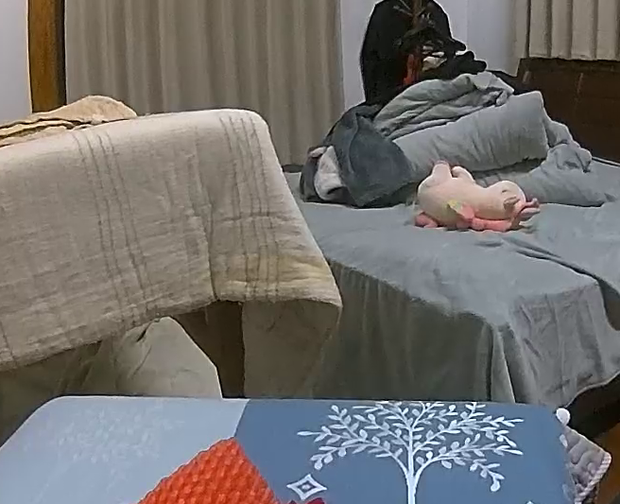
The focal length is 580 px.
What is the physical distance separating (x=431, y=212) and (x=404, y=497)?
109.6 centimetres

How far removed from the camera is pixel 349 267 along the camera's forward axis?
1303 mm

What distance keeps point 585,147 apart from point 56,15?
273.8 cm

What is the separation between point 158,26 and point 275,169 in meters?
2.099

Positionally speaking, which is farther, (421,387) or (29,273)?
(421,387)

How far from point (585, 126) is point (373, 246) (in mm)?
2138

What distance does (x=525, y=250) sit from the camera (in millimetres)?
1191

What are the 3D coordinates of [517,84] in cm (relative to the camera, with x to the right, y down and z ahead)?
(71.0, -62.1, 193.2)

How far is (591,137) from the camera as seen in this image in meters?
2.835

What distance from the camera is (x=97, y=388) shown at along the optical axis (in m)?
1.746

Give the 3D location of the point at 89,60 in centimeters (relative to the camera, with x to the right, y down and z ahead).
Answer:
(-101.5, -89.5, 243.0)

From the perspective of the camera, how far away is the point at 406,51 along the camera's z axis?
311.9 cm

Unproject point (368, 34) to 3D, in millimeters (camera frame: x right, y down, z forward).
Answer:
(292, -1260, 3184)

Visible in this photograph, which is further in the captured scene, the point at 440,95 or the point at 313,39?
the point at 313,39

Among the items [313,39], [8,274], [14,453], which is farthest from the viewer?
[313,39]

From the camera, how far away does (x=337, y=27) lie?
3058 mm

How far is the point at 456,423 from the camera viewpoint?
1.734ft

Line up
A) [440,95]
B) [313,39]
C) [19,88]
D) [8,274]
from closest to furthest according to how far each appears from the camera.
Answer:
[8,274] < [440,95] < [19,88] < [313,39]

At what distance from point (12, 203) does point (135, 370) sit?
1.270 meters

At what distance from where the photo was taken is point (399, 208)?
1814 millimetres

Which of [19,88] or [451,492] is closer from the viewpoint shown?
[451,492]

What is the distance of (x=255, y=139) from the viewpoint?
818mm

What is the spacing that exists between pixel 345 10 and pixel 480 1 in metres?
0.923
